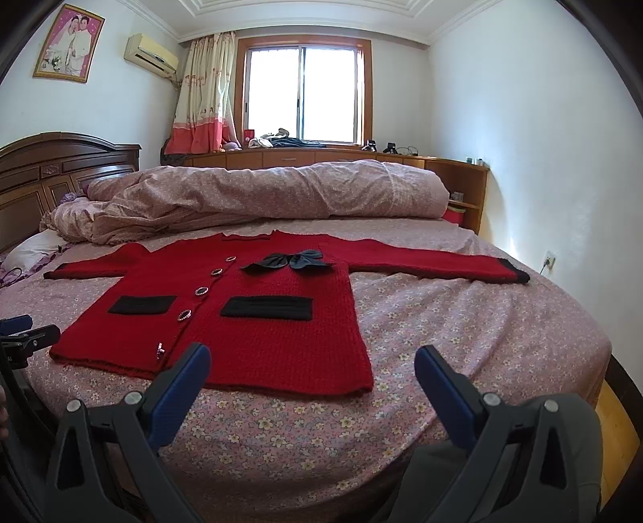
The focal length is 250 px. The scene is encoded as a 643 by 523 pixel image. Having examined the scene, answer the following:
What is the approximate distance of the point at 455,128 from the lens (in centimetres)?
188.6

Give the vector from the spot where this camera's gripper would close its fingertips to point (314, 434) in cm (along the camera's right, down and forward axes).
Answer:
(0.2, 9.5, 4.4)

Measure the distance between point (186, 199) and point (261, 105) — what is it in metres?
2.570

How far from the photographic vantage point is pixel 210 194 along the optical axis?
0.668m

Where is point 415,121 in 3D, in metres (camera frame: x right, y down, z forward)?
(1.284, -1.871, 2.385)

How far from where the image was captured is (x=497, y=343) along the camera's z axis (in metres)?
0.229

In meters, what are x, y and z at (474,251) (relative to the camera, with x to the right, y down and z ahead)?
(0.399, -0.056, 0.503)

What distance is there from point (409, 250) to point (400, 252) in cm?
2.7

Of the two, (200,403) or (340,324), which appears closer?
(200,403)

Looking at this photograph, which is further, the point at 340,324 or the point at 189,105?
the point at 189,105

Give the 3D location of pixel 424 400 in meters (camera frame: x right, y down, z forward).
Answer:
(0.105, 0.115, 0.187)

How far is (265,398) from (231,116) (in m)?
2.970

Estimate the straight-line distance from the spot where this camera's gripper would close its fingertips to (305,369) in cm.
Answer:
10.7

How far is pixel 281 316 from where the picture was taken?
29.2cm

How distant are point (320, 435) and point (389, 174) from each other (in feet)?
3.000

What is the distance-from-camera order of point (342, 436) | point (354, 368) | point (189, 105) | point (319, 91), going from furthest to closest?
point (319, 91) > point (189, 105) > point (354, 368) > point (342, 436)

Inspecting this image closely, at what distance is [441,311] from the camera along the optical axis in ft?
0.990

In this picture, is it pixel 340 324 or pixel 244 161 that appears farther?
pixel 244 161

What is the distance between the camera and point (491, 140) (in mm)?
1406

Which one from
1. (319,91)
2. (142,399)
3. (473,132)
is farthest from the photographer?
(319,91)

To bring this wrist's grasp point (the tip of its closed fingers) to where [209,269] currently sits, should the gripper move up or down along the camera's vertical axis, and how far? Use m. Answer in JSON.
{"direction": "up", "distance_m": 0.046}

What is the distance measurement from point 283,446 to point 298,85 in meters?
3.241

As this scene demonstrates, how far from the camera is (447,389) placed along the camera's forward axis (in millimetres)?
76

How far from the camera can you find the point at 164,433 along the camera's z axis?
0.060 m

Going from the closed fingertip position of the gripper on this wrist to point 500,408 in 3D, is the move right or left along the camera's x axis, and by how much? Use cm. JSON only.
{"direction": "right", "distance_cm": 6.2}

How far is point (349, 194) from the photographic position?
0.761m

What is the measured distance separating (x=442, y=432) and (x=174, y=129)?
3098 millimetres
